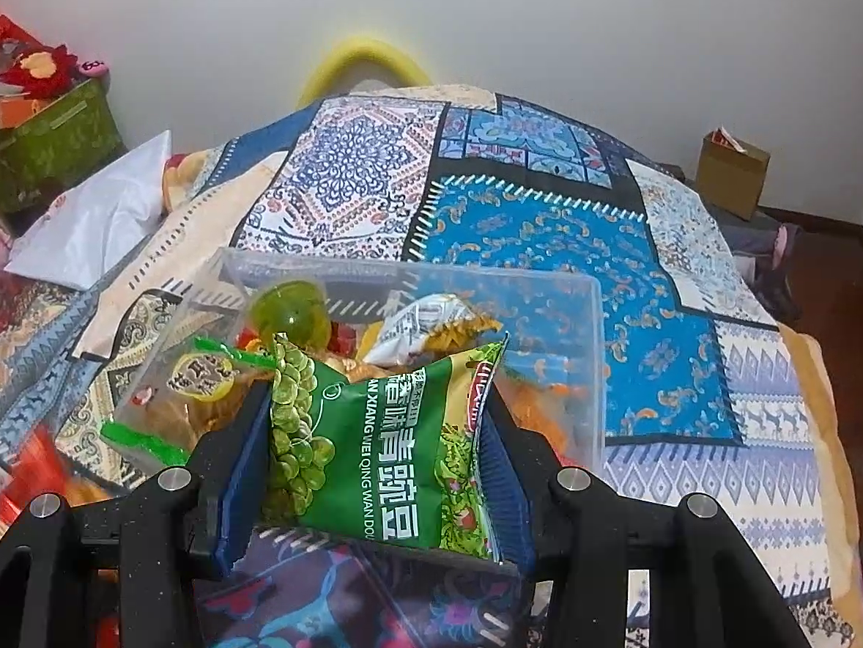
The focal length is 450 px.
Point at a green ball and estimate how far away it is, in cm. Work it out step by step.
Pixel: (289, 310)
Endpoints: (248, 311), (328, 318)
Apparent span = √((328 - 248)² + (318 - 311)²) = 80 px
True span ≈ 5.1 cm
Depth = focal length · true span / apparent span = 450 · 5.1 / 80 = 28.7 cm
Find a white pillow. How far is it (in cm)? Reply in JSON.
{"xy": [97, 222], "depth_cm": 77.2}
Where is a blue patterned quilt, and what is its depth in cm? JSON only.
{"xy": [566, 230], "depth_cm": 38.1}
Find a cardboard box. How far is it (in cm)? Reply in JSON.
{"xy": [733, 171], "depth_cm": 86.2}
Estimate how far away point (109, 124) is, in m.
1.431
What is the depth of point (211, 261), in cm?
40.6
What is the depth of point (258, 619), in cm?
18.5
